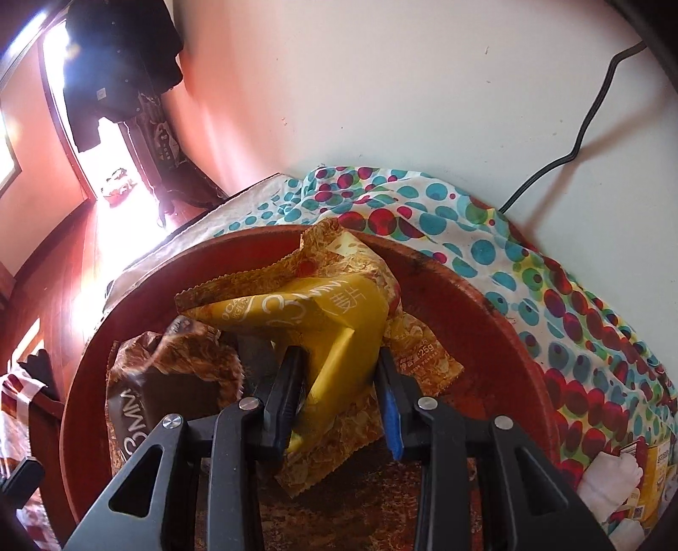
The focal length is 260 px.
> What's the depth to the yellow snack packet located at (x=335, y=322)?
Depth: 96 mm.
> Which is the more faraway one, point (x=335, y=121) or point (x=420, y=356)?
I think point (x=335, y=121).
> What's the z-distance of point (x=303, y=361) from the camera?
103 mm, roughly.
